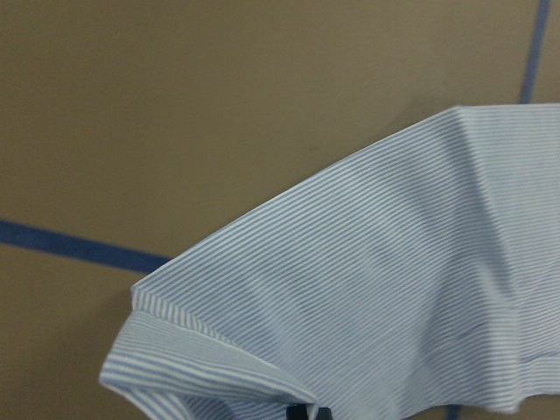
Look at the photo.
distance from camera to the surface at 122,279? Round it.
Approx. 20 centimeters.

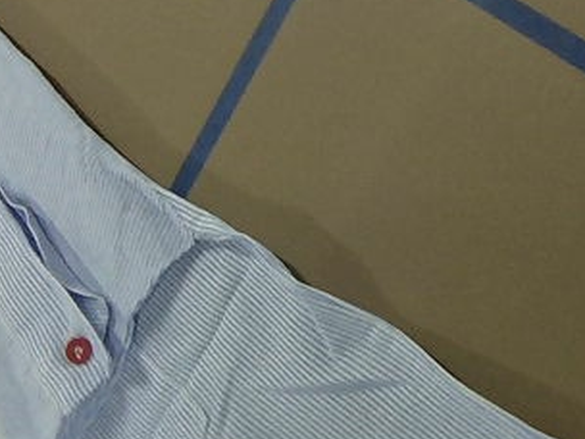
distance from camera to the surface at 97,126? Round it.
Approx. 44 centimeters.

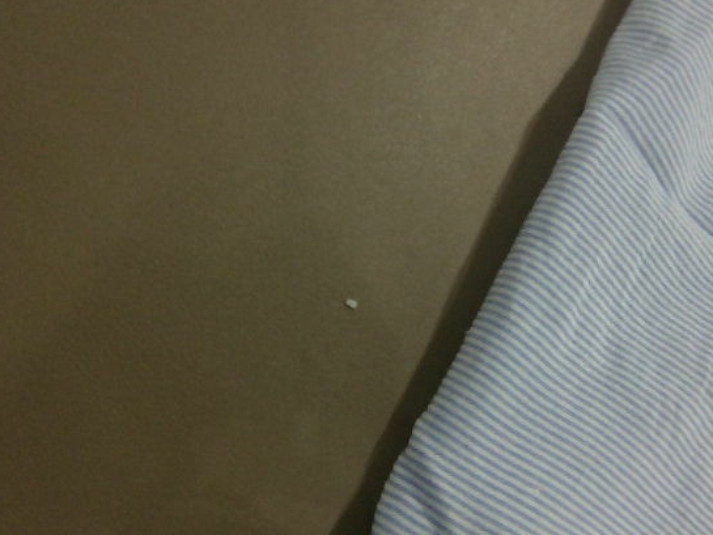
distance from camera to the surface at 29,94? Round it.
Approx. 11 centimeters.

